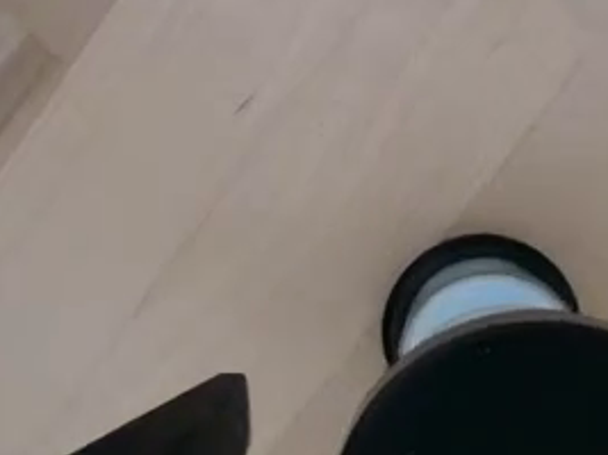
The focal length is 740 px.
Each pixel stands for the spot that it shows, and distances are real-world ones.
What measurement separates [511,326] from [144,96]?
0.127 meters

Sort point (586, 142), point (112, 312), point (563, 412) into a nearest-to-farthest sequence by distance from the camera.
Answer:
point (563, 412) → point (586, 142) → point (112, 312)

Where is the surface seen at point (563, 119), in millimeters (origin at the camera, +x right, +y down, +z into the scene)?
(60, -25, 167)

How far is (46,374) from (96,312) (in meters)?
0.021

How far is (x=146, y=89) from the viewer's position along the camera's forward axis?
18.1cm

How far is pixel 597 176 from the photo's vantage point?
16.6 centimetres

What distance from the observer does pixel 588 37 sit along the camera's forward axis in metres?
0.165

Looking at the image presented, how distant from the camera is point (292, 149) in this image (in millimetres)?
177

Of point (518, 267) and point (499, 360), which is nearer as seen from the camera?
point (499, 360)

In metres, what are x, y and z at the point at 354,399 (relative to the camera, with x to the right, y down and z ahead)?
(0.013, 0.042, 0.179)

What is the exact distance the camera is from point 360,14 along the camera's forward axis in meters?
0.172

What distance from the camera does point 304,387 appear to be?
180 mm

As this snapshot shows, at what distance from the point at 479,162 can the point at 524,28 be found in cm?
3.2

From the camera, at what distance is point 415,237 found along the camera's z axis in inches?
6.84

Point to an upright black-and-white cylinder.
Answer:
(486, 294)

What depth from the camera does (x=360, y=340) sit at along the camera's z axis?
17.7cm

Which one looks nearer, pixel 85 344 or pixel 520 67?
pixel 520 67

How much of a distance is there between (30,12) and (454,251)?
114mm
